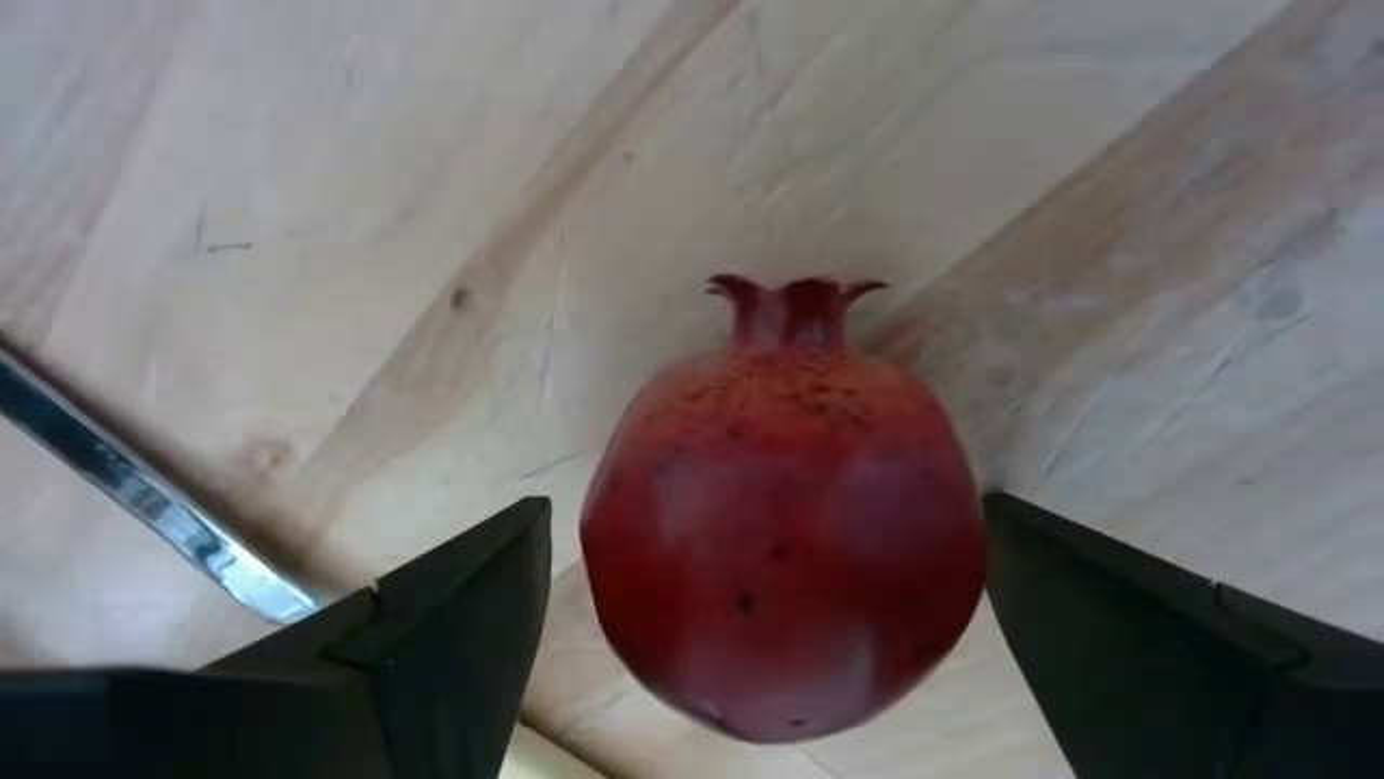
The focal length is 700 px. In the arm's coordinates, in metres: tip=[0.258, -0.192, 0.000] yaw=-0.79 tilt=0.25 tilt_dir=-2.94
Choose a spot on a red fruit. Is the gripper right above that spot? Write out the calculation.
Red fruit: at (786, 533)
Where the gripper would land: (761, 519)
Offset right in the image: about 0.003 m
Offset up in the image: about 0.023 m
Image right, in the arm's axes = (cos(yaw), sin(yaw)) = (cos(-0.79), sin(-0.79)) = (0.704, -0.710)
Image up, in the arm's axes = (-sin(yaw), cos(yaw)) = (0.710, 0.704)
Move = offset right * image right + offset up * image up = 0.003 * (0.704, -0.710) + 0.023 * (0.710, 0.704) = (0.018, 0.014) m
New position = tip + move = (0.258, -0.192) + (0.018, 0.014) = (0.276, -0.178) m
Distance to move = sqrt(0.018^2 + 0.014^2) = 0.023 m
Lined up (within 0.02 m)? 0.023 >= 0.02, so no
